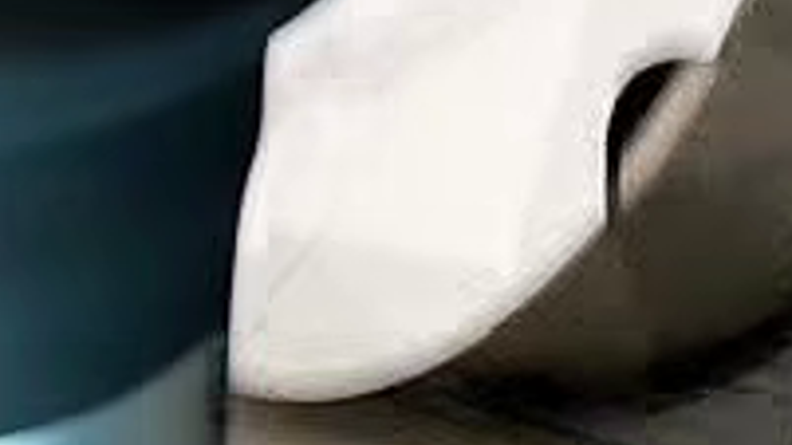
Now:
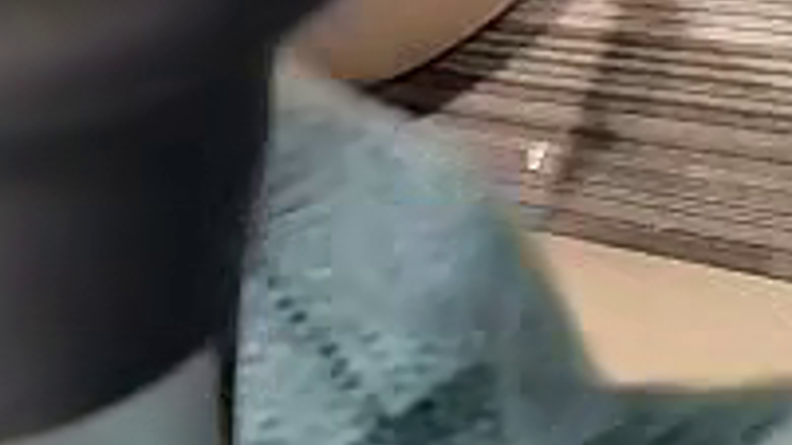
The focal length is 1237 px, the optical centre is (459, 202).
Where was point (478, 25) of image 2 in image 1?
[758, 318]
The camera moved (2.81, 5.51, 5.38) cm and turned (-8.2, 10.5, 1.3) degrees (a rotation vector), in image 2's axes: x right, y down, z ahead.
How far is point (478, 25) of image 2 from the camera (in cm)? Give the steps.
Same point in image 1: (758, 318)
Lens distortion: small
Corrected for the turn = (758, 318) rotated by (8.2, -10.5, -1.3) degrees = (525, 135)
Shift in y = 135 - 25 = 110 px
Pixels from centre = 135 - 202 = -67 px
Depth = (focal length · move down - pixels from centre · move ahead) / shift = (1237 · 5.51 - (-67) · 5.38) / 110 = (6815.87 - (-360.46)) / 110 = 7176.33 / 110 = 65.2 cm
